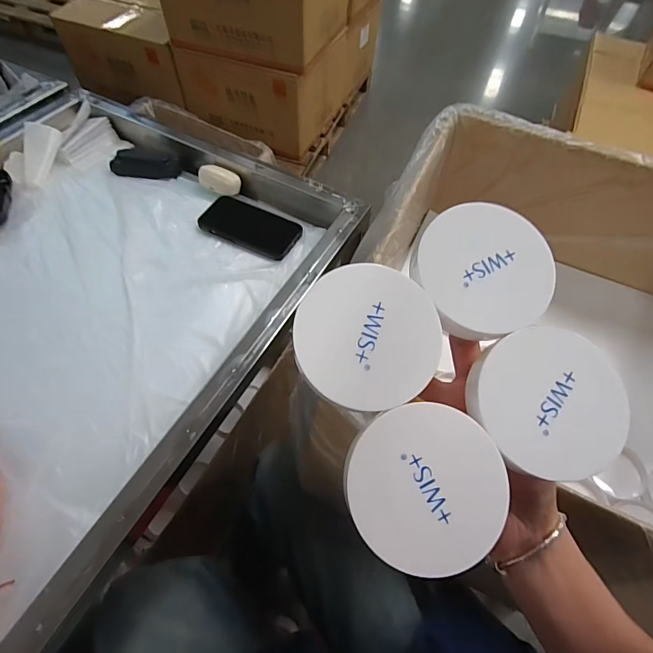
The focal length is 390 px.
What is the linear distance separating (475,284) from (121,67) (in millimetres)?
2023

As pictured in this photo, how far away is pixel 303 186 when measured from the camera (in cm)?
61.2

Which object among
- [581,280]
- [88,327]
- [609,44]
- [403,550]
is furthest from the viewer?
[609,44]

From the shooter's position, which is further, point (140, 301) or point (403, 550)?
point (140, 301)

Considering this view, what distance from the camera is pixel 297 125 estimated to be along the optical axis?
1.526m

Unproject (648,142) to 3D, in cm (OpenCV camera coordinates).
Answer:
(105.8, -60.3, 128.3)

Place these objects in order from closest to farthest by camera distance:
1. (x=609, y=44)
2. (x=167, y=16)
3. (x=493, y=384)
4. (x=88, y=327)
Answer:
(x=493, y=384) < (x=88, y=327) < (x=167, y=16) < (x=609, y=44)

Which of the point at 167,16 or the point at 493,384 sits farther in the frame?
the point at 167,16

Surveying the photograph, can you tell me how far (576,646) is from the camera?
0.787ft

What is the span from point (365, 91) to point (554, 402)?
2.480 meters

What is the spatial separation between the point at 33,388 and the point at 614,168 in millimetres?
792

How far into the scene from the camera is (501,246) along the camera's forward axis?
221mm

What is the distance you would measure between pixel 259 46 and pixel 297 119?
26.4 cm

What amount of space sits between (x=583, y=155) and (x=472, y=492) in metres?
0.557

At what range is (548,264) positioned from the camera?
220 mm

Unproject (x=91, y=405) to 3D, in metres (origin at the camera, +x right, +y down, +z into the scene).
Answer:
(-0.268, 0.090, 0.445)

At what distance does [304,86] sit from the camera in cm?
142.9

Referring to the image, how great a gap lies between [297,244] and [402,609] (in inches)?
18.91

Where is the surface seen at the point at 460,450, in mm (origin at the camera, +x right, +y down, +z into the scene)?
(65, 60, 191)

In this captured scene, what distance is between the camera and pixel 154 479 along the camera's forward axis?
1.202 feet

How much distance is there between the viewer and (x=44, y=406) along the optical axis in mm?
443

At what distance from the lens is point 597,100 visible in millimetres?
1295
